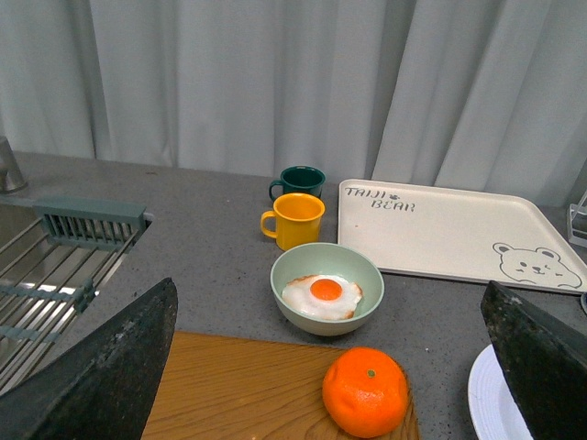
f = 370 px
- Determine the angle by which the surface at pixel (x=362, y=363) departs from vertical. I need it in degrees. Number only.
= 80
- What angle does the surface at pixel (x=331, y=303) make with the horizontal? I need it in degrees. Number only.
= 5
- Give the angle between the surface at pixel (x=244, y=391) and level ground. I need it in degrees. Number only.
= 1
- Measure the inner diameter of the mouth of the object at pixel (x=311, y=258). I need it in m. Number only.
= 0.127
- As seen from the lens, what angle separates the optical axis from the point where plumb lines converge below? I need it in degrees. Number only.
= 57
